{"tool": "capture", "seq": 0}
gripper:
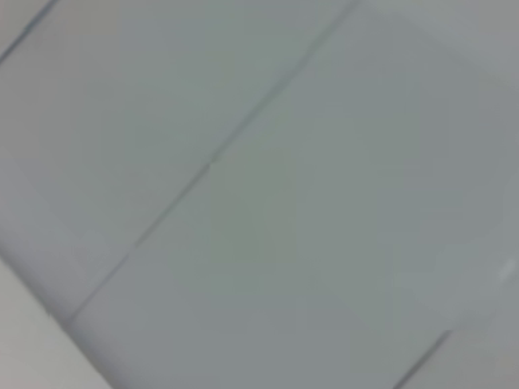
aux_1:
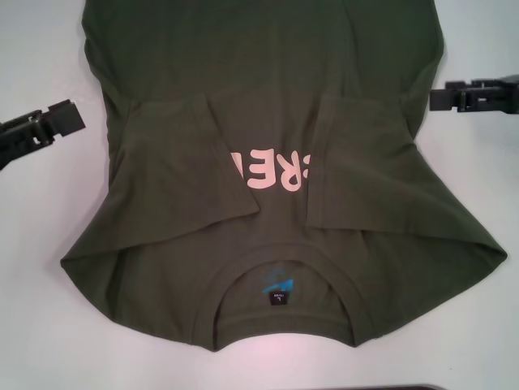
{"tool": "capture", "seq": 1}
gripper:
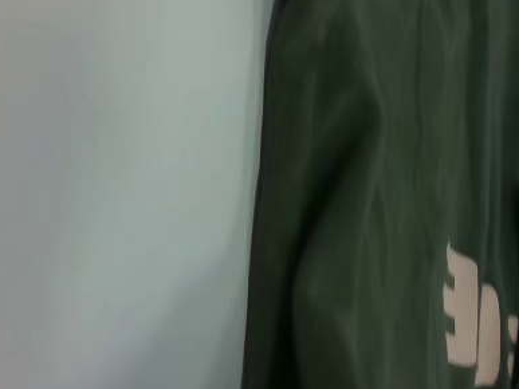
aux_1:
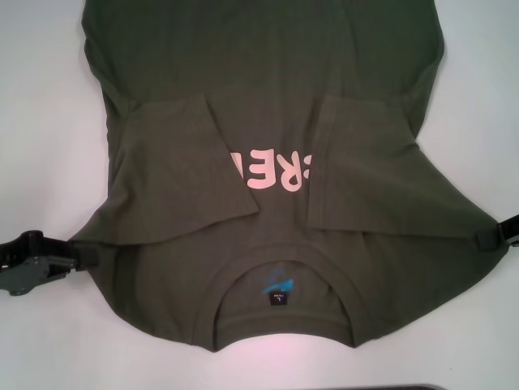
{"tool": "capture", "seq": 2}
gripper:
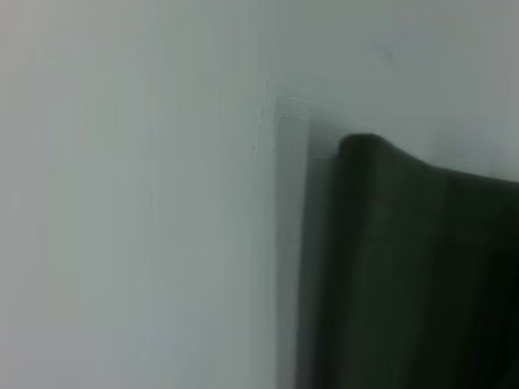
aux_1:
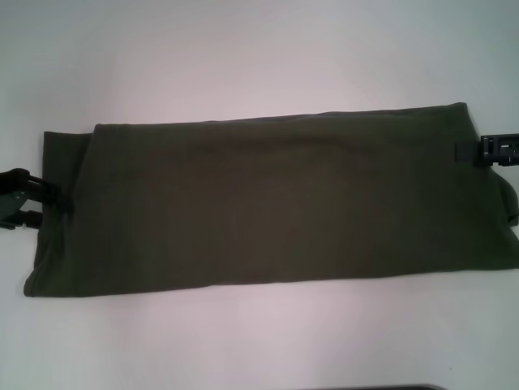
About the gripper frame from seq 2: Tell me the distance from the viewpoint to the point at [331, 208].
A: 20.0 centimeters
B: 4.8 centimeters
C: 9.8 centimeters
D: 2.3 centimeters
A
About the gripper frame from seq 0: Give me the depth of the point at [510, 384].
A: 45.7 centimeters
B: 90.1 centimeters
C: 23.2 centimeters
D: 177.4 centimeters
B
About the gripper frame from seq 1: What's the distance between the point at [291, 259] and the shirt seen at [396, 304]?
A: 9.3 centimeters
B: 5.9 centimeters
A
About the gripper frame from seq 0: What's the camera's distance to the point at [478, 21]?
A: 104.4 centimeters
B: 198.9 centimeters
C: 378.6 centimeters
A
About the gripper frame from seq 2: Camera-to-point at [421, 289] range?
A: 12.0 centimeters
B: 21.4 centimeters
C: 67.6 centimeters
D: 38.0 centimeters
B
